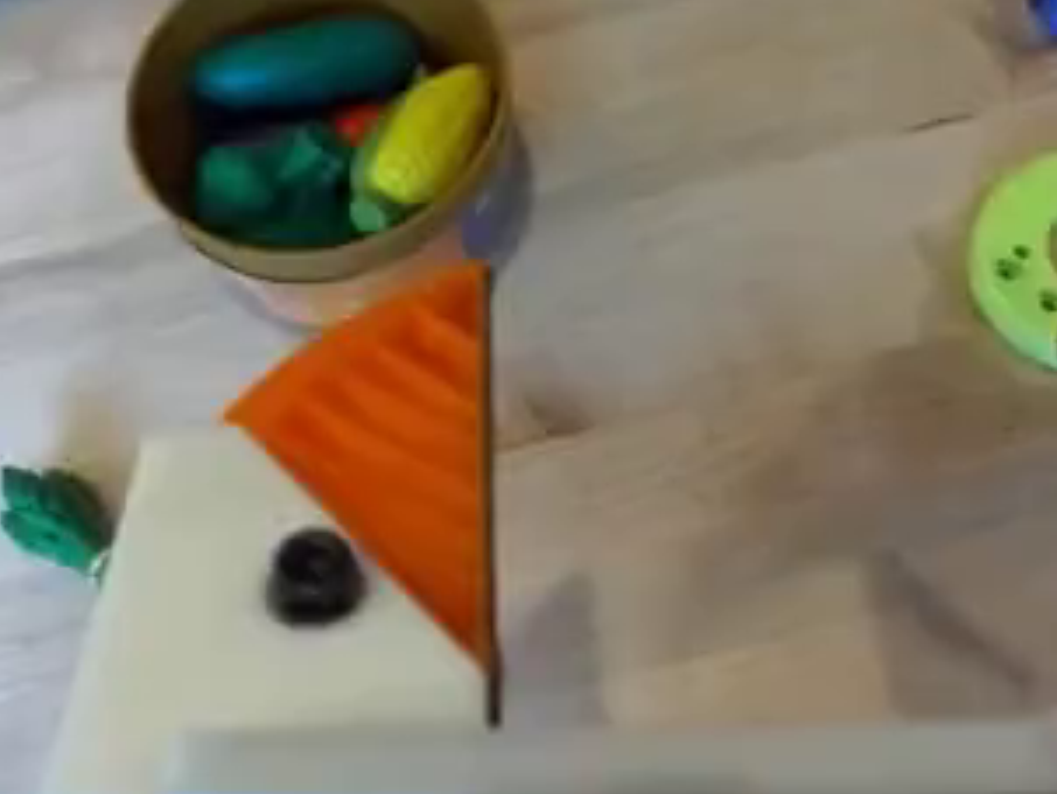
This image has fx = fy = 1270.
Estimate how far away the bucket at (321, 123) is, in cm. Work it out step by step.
Real size ≈ 14.6 cm
Endpoints: (151, 194), (501, 50)
Size in the image = sqrt((501 - 151)^2 + (194 - 50)^2) = 378 px
Depth = focal length * real size / size in the image = 1270 * 14.6 / 378 = 49.1 cm
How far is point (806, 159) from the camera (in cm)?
55.8
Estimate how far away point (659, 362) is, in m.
0.519
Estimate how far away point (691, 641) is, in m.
0.464
